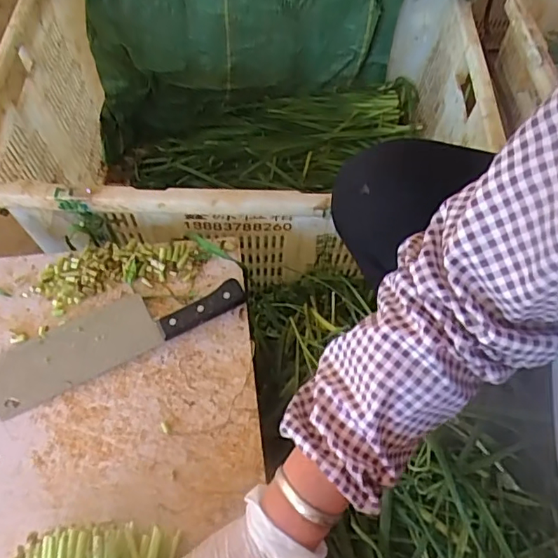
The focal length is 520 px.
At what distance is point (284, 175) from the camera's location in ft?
2.93

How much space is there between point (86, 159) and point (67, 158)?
74mm

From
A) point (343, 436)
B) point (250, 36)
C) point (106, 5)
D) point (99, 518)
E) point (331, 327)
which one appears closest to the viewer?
point (343, 436)

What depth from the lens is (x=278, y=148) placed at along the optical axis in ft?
2.97

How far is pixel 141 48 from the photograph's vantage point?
0.79m

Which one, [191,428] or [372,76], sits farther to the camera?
[372,76]

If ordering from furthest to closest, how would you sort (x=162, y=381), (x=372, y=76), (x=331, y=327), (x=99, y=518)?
(x=372, y=76), (x=331, y=327), (x=162, y=381), (x=99, y=518)

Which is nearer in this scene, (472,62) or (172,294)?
(172,294)

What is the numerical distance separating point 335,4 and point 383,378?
0.63 meters

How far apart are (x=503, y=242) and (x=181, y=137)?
2.568 ft

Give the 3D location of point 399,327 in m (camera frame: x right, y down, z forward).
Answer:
(0.087, 0.034, 0.375)

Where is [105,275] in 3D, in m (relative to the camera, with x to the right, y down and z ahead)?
(-0.193, -0.004, 0.578)

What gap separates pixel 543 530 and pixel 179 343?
40.2cm

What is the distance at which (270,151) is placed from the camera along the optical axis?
90.0 cm

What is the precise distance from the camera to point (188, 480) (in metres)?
0.50

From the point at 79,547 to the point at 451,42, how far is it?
0.82 metres

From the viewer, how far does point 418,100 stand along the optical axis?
915mm

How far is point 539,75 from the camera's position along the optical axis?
0.74 meters

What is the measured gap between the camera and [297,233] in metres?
0.69

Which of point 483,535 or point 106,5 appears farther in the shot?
point 106,5

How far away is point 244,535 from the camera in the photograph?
412 millimetres

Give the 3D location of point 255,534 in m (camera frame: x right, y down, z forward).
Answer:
(-0.018, 0.195, 0.403)

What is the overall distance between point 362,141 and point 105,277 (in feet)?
1.79
